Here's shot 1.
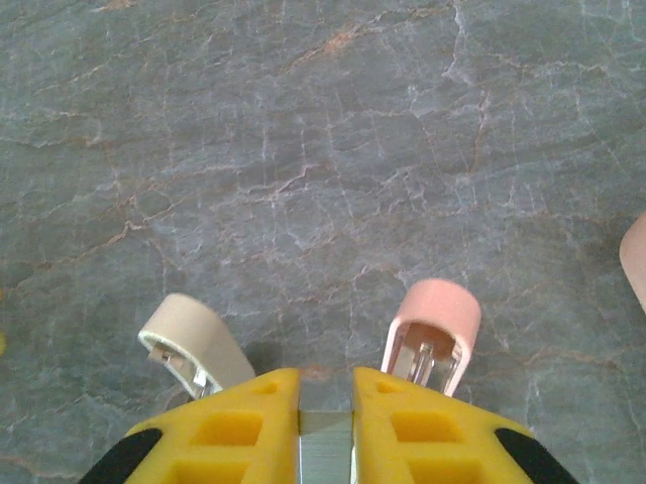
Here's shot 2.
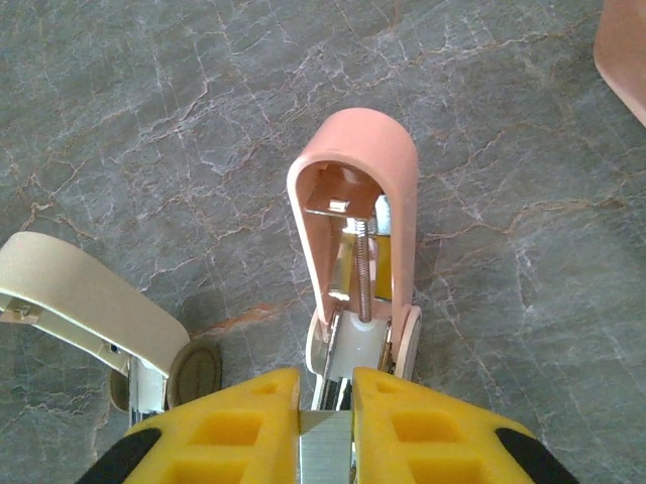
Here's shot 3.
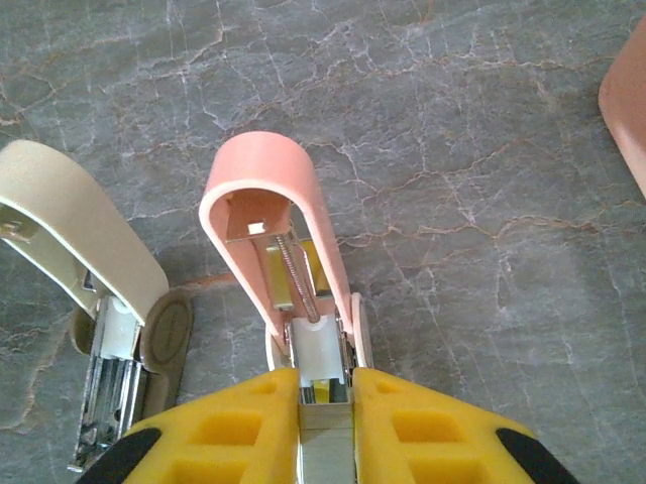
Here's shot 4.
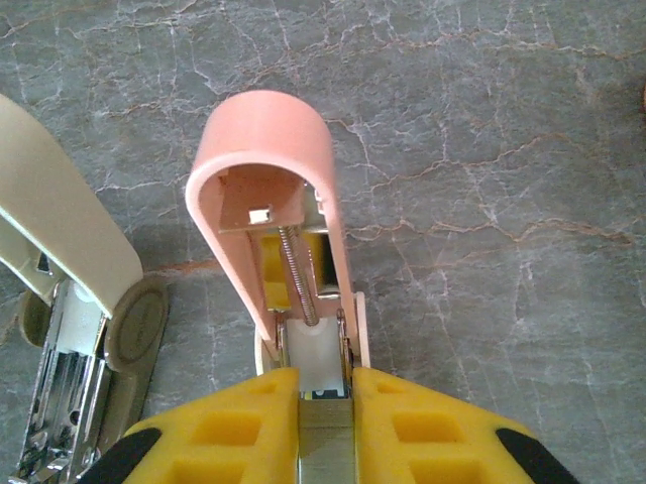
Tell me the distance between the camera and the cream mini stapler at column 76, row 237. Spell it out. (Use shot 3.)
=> eighty-six millimetres
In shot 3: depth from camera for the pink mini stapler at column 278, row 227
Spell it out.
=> eighty-one millimetres
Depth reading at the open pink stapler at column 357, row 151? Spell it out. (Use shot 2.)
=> seventy millimetres
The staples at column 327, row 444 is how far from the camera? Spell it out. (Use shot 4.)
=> ninety-two millimetres
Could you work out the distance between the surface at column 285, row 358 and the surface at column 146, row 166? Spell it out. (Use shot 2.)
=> one hundred millimetres
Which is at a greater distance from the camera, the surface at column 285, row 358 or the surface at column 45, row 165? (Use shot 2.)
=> the surface at column 45, row 165
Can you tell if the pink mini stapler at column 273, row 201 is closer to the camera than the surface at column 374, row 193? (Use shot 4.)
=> yes
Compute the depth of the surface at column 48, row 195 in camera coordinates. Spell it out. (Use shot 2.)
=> one hundred eighty-five millimetres
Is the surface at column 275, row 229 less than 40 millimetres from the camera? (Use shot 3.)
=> no
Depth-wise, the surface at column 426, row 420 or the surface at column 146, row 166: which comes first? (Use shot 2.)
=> the surface at column 426, row 420
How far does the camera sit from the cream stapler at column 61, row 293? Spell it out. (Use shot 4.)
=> one hundred three millimetres
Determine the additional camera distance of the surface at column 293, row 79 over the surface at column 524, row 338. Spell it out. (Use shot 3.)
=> twenty-five millimetres
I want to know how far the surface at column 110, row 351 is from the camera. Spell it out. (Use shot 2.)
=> one hundred twenty-three millimetres
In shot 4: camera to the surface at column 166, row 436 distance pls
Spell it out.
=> sixty-two millimetres
